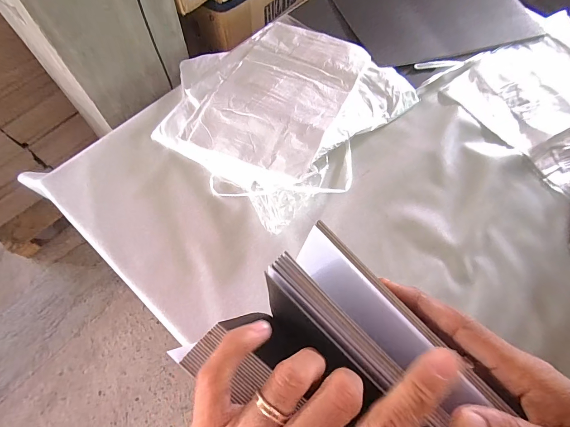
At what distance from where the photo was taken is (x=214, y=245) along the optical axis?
566 millimetres

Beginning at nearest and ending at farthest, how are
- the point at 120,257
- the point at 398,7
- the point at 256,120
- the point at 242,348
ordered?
the point at 242,348, the point at 120,257, the point at 256,120, the point at 398,7

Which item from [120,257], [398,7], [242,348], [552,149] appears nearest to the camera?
[242,348]

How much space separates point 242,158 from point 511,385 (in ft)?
1.675

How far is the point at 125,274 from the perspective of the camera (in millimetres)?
535

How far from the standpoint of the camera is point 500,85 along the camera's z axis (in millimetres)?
742

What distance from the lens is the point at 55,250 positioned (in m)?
1.301

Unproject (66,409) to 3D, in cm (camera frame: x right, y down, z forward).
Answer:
(-76.9, 68.9, 111.9)

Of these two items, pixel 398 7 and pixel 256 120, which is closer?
pixel 256 120

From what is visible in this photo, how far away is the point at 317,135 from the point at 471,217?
1.130ft

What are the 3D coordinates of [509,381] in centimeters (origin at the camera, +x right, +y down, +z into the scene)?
(11.5, 8.6, 16.3)

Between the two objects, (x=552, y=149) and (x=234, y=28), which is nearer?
(x=552, y=149)

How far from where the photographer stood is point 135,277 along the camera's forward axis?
0.536m

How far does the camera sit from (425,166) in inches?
25.82

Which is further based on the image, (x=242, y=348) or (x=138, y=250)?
(x=138, y=250)

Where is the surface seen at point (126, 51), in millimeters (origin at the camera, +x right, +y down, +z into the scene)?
(-332, -339, 666)

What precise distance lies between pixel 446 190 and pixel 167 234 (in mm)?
545

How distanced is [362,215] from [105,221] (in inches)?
18.58

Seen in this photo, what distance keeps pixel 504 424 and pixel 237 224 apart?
482mm

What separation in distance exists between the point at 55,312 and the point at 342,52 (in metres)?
1.357

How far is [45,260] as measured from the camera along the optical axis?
1.290 metres

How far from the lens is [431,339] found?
6.80 inches

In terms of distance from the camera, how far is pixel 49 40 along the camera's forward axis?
554 millimetres
